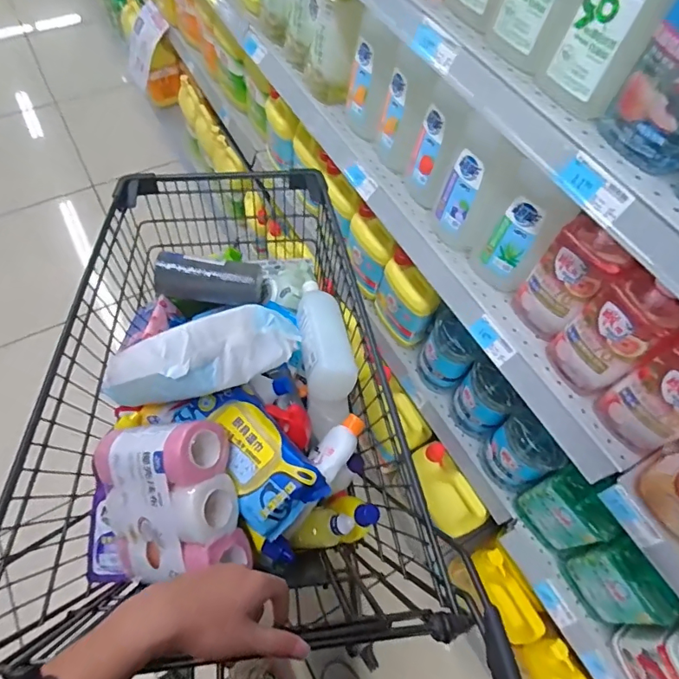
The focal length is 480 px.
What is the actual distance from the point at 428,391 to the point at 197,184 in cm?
65.0

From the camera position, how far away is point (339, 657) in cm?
120.4

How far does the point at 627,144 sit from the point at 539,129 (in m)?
0.093

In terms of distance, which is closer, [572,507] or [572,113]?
[572,113]

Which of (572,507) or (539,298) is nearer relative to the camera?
(539,298)

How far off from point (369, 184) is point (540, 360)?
0.443 m

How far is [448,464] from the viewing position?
108.0 cm

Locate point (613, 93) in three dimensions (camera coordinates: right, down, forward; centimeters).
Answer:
(27.8, -25.0, 49.8)

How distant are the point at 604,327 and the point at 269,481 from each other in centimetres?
46.8

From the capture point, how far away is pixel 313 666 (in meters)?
1.169

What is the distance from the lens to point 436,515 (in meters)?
1.041

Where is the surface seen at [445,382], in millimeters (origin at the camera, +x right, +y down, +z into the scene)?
(229, 93, 1045)

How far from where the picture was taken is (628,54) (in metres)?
0.471

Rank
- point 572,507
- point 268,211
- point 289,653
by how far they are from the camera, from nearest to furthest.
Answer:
1. point 289,653
2. point 572,507
3. point 268,211

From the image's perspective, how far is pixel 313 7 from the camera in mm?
870

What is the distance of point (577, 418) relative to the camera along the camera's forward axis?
2.286 ft

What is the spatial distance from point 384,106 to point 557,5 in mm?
369

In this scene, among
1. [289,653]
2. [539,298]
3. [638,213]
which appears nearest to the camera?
[289,653]

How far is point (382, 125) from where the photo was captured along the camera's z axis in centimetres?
85.9

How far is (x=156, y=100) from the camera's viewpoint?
197.6 centimetres

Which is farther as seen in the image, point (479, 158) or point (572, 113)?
point (479, 158)

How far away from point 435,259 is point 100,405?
0.604 m

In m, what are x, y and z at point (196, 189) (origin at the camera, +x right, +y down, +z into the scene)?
(-0.275, -0.288, 0.913)
